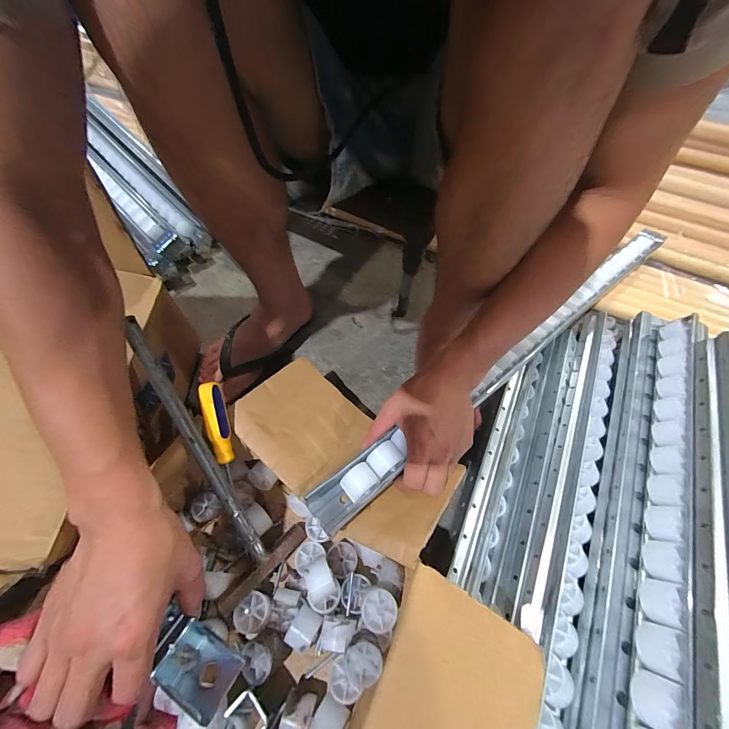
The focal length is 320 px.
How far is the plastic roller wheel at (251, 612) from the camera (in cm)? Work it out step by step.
Opposite edges: (264, 594), (239, 634)
Actual size across the view ≈ 4.9 cm
Apparent size = √((264 - 239)² + (634 - 594)²) = 47 px
Depth = focal length × actual size / apparent size = 320 × 4.9 / 47 = 33.4 cm
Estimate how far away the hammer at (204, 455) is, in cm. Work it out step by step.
Opposite edges: (125, 318), (265, 561)
Actual size across the view ≈ 28.6 cm
Apparent size = √((265 - 125)² + (561 - 318)²) = 280 px
Depth = focal length × actual size / apparent size = 320 × 28.6 / 280 = 32.7 cm
